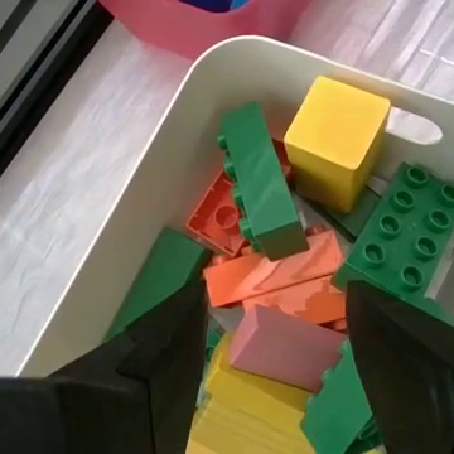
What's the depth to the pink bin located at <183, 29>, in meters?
Close to 0.222m.
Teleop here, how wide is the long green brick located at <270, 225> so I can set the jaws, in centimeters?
Close to 2.1cm.
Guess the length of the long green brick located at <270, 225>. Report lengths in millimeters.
Roughly 70mm at its longest.
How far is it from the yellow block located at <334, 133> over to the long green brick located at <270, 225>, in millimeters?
Looks like 42mm.
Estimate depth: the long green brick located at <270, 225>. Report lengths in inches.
That's 6.3in.
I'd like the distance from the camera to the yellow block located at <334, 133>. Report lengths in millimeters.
About 149mm.
